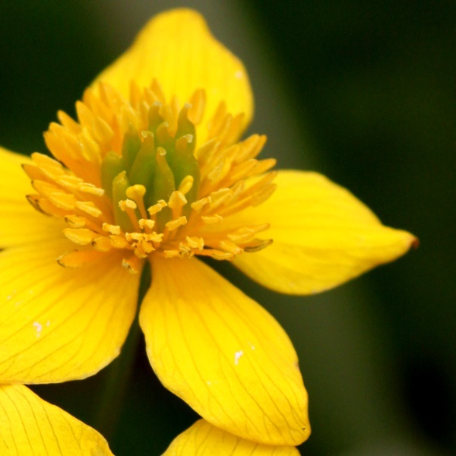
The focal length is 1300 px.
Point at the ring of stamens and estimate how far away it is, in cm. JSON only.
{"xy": [149, 177], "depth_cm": 8.4}
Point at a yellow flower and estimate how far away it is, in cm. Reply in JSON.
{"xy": [134, 223], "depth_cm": 8.2}
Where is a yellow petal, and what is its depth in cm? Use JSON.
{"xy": [36, 319], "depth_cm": 8.0}
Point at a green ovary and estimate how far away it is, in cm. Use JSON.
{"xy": [153, 165], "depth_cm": 8.4}
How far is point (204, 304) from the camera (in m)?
0.082
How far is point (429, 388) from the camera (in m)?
0.107
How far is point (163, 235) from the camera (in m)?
0.082
